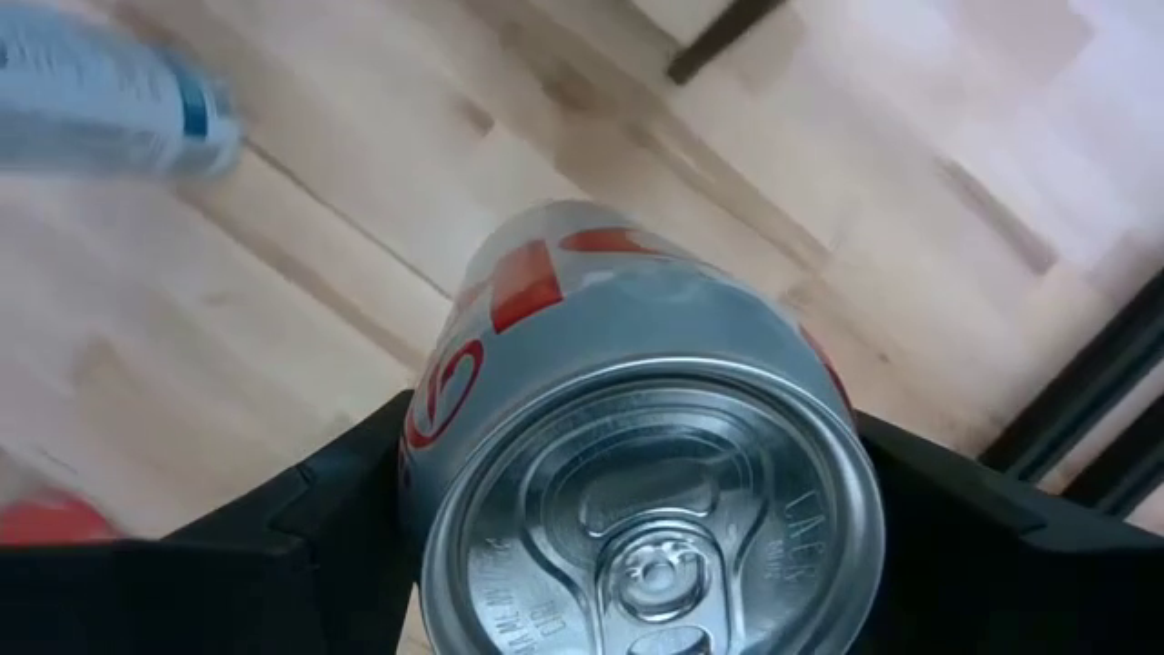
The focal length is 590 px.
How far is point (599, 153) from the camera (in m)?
0.299
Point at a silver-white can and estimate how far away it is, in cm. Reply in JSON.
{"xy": [115, 110], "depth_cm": 20.8}
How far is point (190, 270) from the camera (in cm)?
30.8
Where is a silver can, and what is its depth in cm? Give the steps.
Location: (641, 499)
Opposite edges: (406, 428), (852, 428)
Span in the image = 852 - 406 = 446 px
Real span ~ 5.6 cm
Distance from the camera = focal length * real span / span in the image = 590 * 5.6 / 446 = 7.4 cm
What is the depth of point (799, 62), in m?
0.291
